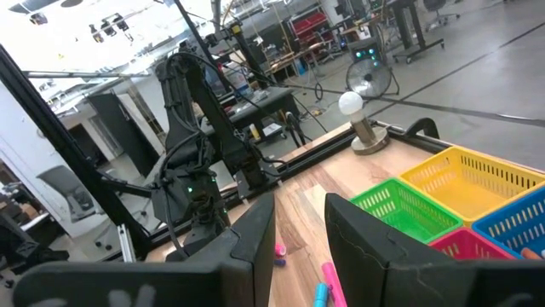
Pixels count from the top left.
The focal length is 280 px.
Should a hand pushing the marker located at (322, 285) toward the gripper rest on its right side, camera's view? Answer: yes
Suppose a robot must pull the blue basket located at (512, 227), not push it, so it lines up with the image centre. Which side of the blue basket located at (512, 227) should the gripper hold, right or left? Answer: left
